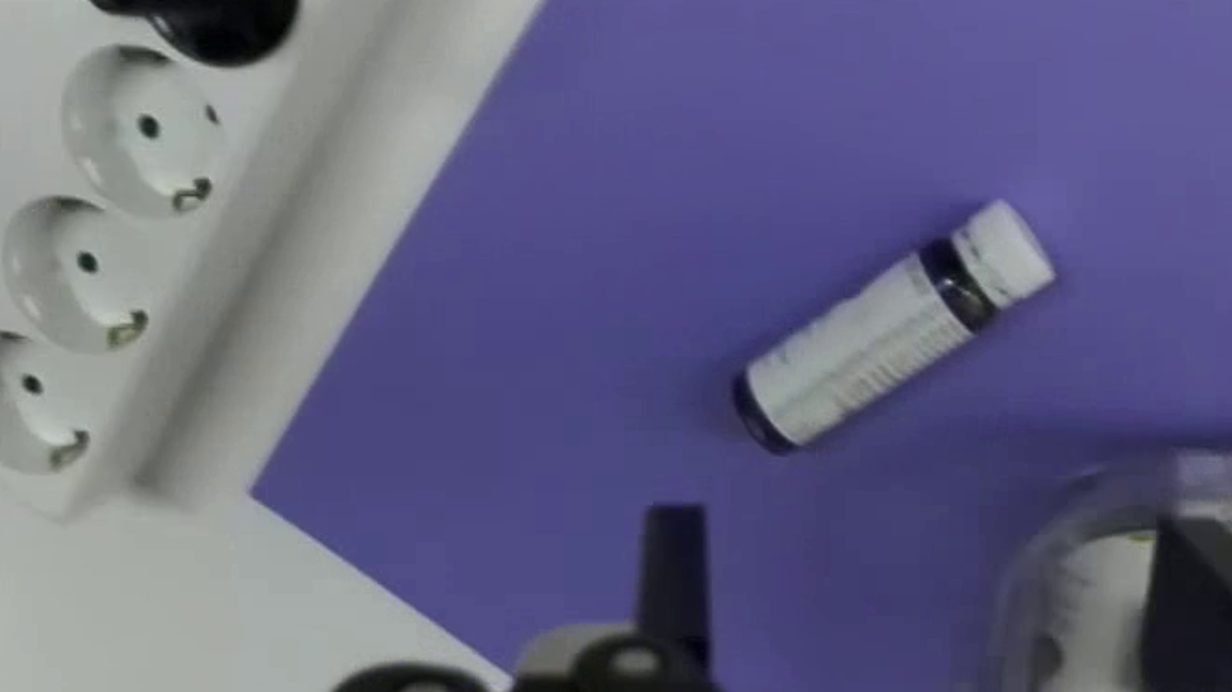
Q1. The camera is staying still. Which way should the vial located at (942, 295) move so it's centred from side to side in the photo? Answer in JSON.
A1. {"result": "left"}

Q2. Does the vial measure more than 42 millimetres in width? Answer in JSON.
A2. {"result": false}

